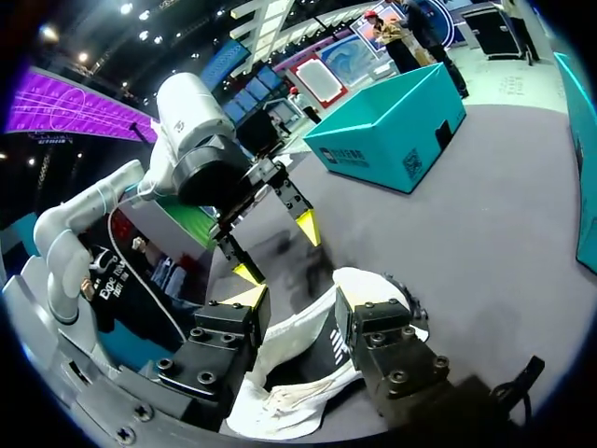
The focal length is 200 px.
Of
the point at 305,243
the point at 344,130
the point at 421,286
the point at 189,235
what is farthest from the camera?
the point at 189,235

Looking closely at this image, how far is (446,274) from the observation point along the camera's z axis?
0.18 m

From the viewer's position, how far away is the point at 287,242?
501 millimetres

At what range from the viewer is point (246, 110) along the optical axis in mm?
6582

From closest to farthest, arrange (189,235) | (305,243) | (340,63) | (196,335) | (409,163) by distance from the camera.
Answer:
(196,335), (409,163), (305,243), (189,235), (340,63)

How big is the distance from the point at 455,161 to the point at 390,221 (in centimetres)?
17.3

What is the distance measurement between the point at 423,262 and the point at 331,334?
0.14m

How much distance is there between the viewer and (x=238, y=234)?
85.6 cm

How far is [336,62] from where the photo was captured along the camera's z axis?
6.17 metres

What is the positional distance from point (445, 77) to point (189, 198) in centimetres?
51.8

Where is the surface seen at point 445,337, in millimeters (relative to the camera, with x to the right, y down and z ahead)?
(144, 124, 132)

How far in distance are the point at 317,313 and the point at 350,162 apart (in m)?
0.34

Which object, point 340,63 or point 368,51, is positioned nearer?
point 368,51

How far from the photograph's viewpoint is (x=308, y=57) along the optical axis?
244.74 inches

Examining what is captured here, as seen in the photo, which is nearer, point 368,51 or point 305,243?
point 305,243

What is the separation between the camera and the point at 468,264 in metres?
0.16

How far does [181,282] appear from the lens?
4.00m

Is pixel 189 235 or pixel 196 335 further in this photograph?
pixel 189 235

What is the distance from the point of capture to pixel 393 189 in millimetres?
356

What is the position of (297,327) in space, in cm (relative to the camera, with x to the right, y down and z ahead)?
(-0.6, 11.6, 18.2)

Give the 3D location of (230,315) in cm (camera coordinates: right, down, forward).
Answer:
(-3.1, 4.4, 7.4)

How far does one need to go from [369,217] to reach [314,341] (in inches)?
9.38

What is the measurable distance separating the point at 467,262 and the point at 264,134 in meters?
6.87
